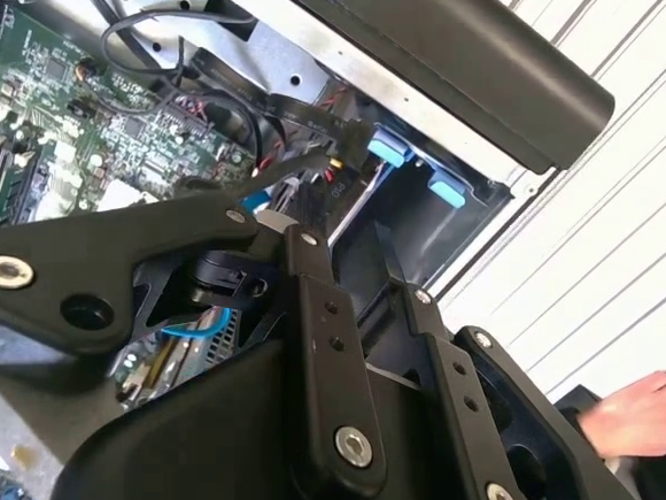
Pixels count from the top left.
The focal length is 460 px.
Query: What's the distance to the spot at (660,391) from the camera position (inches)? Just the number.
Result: 22.9
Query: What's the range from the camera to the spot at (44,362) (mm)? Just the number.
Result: 63
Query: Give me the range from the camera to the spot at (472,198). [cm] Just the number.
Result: 19.5
